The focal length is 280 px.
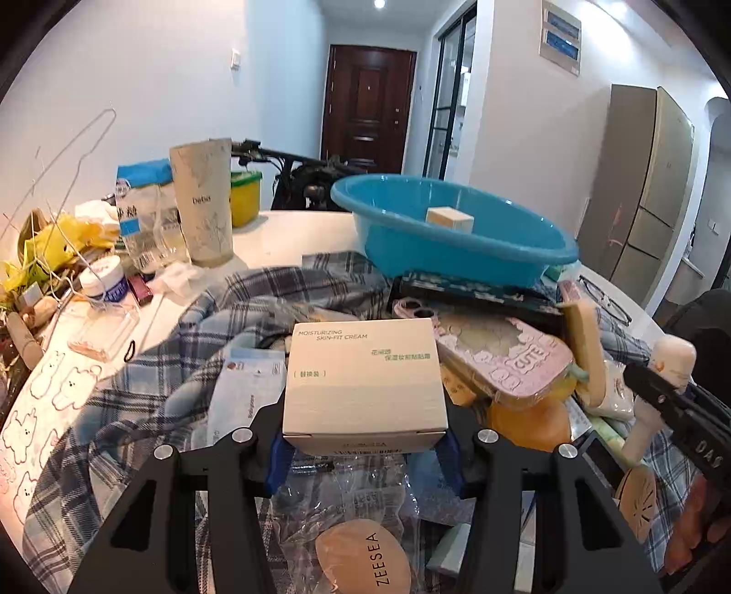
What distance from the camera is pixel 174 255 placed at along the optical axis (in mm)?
315

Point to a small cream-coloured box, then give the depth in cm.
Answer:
[450,219], 39.4 cm

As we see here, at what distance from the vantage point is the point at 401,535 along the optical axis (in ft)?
0.352

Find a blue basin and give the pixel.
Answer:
[457, 247]

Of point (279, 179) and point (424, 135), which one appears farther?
point (424, 135)

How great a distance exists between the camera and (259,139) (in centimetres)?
134.0

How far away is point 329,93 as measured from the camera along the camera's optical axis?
294.4cm

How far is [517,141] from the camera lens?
119.5cm

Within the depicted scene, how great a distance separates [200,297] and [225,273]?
7.7cm

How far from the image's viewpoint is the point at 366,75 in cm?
278.5

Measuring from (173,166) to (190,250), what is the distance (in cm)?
11.5

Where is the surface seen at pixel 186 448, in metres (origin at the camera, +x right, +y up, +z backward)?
(-0.107, -0.084, -0.128)

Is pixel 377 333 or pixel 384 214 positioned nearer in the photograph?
pixel 377 333

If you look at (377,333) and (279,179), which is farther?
(279,179)

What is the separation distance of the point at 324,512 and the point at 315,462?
0.097ft

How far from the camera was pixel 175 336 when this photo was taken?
193 millimetres

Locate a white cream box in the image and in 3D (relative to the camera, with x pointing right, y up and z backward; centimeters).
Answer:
(364, 379), at (0.0, -2.2, -8.6)

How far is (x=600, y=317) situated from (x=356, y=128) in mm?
3898

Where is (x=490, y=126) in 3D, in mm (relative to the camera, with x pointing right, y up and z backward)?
(683, 980, -1166)

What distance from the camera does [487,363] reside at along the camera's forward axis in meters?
0.157

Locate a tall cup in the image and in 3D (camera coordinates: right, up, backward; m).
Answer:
[202,202], at (-0.191, 0.126, -0.275)
